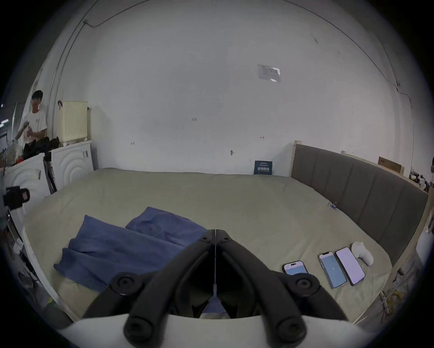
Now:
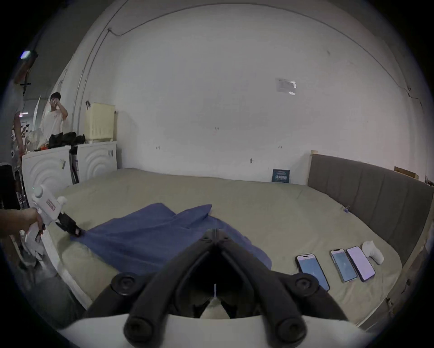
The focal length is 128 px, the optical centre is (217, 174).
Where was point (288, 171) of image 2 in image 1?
[271, 162]
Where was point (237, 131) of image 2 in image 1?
[216, 122]
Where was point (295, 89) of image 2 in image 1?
[279, 76]
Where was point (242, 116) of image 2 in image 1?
[221, 106]
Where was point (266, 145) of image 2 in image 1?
[247, 136]
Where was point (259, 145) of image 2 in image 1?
[240, 136]
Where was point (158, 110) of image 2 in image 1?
[132, 103]
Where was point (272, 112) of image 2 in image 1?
[253, 102]
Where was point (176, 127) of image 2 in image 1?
[150, 120]
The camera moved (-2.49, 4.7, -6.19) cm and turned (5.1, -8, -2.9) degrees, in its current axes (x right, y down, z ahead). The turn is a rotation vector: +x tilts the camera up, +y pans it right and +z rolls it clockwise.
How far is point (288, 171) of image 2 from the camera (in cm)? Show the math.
In image 1: (271, 162)
Lens distortion: too large to triangulate
Estimated depth ≈ 112.4 cm
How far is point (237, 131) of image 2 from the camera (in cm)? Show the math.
In image 1: (216, 122)
Lens distortion: small
Without the rotation = (216, 122) rotated by (-5.1, 8, 2.9) degrees = (236, 135)
Disparity in y = 135 − 131 = 4 px, too small to triangulate
Estimated depth ≈ 112.9 cm
